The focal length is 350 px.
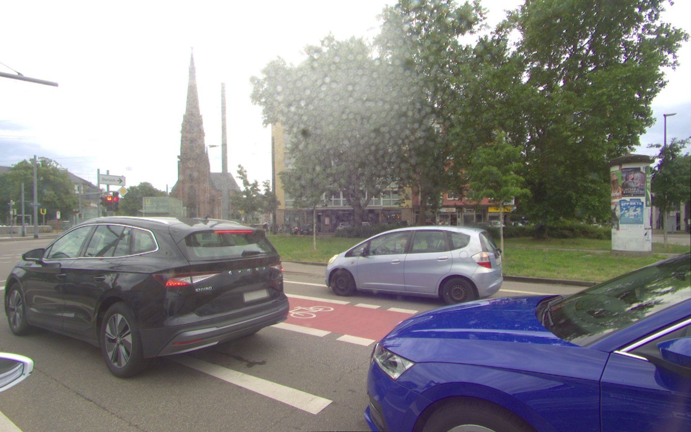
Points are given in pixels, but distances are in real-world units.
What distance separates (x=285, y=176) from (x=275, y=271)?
38764mm

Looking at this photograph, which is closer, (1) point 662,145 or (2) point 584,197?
(1) point 662,145

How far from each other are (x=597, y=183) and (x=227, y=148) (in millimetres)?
25059

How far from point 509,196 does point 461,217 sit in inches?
1592

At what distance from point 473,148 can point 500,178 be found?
39.1 ft

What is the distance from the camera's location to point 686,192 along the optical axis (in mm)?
18691

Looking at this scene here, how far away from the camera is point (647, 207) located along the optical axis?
14.7 meters

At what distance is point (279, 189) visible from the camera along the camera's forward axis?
167 feet

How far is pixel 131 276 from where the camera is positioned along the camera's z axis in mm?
3517

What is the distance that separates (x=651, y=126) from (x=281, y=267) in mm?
29075

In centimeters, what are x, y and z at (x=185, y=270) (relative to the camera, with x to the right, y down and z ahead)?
(-152, 43, 336)

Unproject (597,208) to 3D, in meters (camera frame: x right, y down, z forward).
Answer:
(15.27, -0.80, 21.45)

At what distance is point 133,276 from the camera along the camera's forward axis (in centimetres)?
347

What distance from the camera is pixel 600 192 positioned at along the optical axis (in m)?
22.4

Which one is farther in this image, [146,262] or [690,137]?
[690,137]

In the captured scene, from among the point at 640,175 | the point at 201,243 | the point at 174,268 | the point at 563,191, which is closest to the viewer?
the point at 174,268

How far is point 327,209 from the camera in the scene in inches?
2012

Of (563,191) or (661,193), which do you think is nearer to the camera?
(661,193)

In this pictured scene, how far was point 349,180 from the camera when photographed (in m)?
32.5

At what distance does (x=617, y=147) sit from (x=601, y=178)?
216 cm

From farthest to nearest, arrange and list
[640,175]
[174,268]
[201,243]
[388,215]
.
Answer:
1. [388,215]
2. [640,175]
3. [201,243]
4. [174,268]

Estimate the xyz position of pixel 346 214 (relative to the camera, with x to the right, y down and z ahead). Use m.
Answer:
(0.13, -1.19, 52.22)

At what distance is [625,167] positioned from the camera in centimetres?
1500
